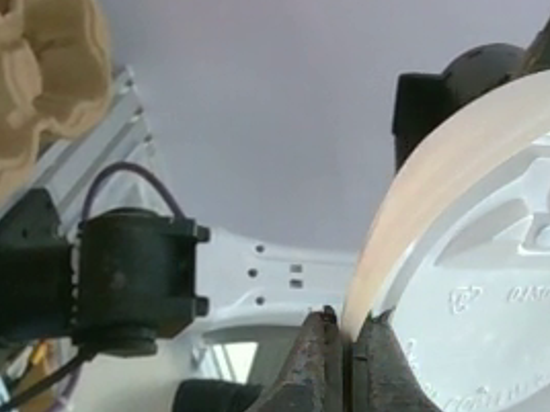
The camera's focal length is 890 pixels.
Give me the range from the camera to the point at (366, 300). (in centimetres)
Approximately 13.4 cm.
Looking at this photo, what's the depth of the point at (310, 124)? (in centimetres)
Approximately 85.3 cm.
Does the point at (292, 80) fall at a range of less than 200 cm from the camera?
Yes.
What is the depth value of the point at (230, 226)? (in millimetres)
Approximately 930 mm.
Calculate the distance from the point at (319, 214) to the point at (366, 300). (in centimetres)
Approximately 76.8 cm.
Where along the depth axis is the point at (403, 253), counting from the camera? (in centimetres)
Approximately 13.4 cm.
